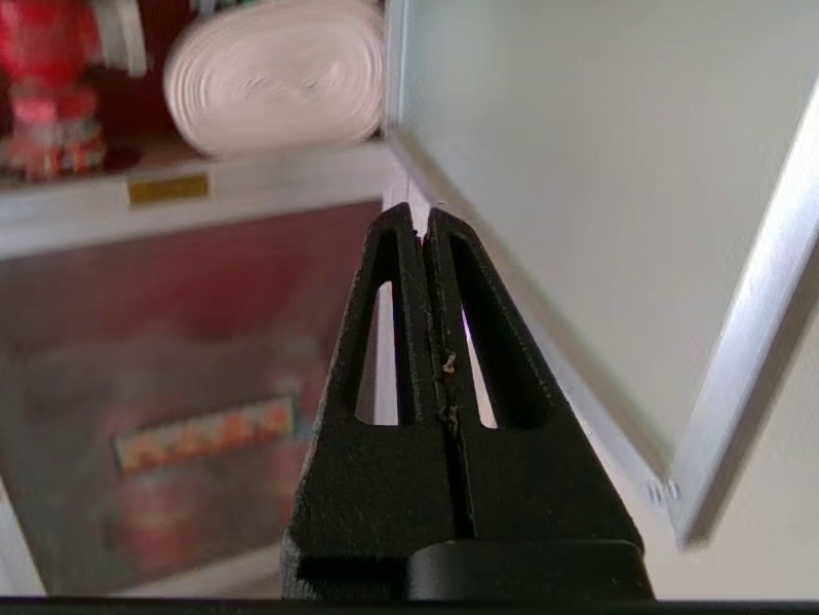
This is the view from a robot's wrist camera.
1. will need to grip the white hose near (272,67), how wide is it
Answer in meters.
0.179 metres
2. Can u tell how long the white hose near (272,67) is
Answer in meters.
0.276 metres
